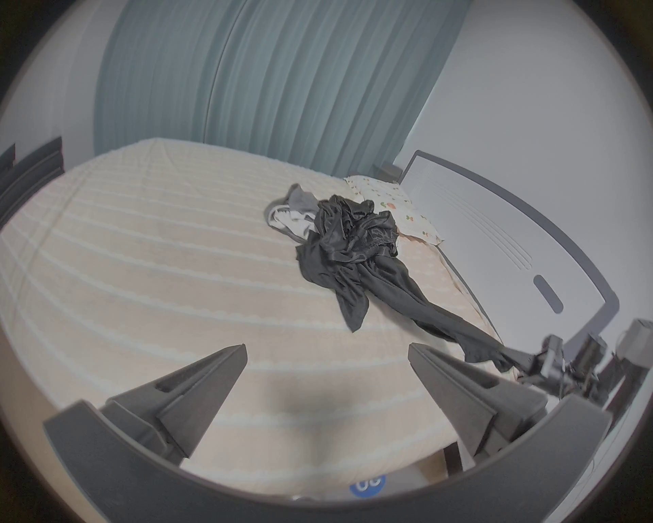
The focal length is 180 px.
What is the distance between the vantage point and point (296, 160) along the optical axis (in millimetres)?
1416

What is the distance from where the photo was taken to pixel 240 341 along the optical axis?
0.248 metres

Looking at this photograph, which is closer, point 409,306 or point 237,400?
point 237,400

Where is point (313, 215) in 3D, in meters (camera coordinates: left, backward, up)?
(0.035, -0.495, 0.130)

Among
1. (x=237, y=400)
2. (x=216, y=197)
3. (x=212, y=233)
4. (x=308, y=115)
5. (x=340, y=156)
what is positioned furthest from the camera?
(x=340, y=156)

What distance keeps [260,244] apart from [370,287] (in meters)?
0.290

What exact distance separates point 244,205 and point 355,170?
1.375 meters

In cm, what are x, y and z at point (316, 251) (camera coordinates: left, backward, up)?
(2.0, -42.0, 2.2)

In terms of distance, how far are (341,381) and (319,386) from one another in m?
0.039

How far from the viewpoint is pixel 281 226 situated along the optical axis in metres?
0.479

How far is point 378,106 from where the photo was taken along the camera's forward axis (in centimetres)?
115.6

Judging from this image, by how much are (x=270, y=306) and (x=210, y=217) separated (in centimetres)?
31.9

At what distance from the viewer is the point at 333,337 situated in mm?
315

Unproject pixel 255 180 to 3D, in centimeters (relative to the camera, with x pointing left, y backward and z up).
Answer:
(30.6, -70.9, 35.2)

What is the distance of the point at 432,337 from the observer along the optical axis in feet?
1.298

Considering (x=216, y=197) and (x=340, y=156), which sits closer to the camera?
(x=216, y=197)

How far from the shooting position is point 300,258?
424 millimetres

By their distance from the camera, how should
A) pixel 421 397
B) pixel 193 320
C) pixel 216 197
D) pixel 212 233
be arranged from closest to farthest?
pixel 193 320 → pixel 421 397 → pixel 212 233 → pixel 216 197

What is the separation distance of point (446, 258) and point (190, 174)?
122.9 centimetres

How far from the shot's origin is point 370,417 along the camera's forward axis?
22.1 centimetres

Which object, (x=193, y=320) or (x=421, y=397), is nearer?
(x=193, y=320)

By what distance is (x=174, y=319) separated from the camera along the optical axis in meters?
0.222

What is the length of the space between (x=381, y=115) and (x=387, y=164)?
0.448 meters
